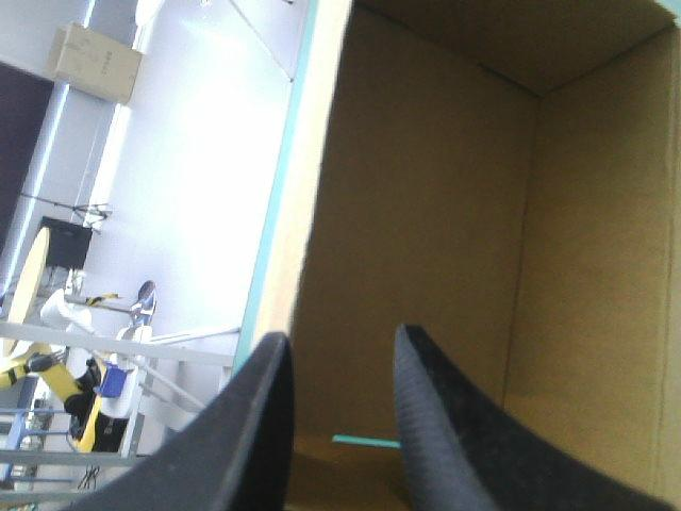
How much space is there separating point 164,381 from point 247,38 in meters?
2.236

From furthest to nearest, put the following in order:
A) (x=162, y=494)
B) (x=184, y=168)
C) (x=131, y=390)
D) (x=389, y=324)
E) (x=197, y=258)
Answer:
(x=184, y=168) > (x=197, y=258) > (x=131, y=390) > (x=389, y=324) > (x=162, y=494)

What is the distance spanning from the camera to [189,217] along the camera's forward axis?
132.18 inches

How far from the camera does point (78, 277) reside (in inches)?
188.38

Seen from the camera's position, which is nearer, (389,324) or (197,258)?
(389,324)

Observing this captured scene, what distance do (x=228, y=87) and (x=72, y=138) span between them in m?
2.256

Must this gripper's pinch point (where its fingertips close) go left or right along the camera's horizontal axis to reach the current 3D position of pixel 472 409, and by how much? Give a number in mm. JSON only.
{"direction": "right", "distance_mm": 19}

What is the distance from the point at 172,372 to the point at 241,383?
288.2 centimetres

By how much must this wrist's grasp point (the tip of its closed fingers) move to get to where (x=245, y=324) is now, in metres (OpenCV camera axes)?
(-0.127, 0.099, 0.602)

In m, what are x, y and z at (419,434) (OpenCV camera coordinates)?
(0.014, 0.036, 0.091)

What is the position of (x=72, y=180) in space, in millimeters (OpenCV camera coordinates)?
(-2435, -450, 4896)

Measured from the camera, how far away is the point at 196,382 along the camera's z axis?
256.4cm

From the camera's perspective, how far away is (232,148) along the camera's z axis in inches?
123.78

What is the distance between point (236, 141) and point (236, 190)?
1.207ft

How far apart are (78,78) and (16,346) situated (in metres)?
2.889

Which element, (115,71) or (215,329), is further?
(115,71)

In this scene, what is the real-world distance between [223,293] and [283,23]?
1626mm

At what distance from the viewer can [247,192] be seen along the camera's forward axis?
281.3cm

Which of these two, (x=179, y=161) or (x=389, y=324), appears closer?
(x=389, y=324)

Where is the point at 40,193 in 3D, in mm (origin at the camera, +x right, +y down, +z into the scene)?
(-2634, -320, 4730)

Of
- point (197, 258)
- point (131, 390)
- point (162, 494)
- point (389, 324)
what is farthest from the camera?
point (197, 258)

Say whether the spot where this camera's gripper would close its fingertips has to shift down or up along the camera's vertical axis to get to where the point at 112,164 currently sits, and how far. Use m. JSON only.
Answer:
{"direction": "up", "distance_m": 0.656}

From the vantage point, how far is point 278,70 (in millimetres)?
2956

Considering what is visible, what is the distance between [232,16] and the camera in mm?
3805

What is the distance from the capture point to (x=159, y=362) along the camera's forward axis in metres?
2.732

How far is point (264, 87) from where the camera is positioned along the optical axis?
3041mm

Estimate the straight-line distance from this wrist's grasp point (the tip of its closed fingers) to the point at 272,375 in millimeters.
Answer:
29
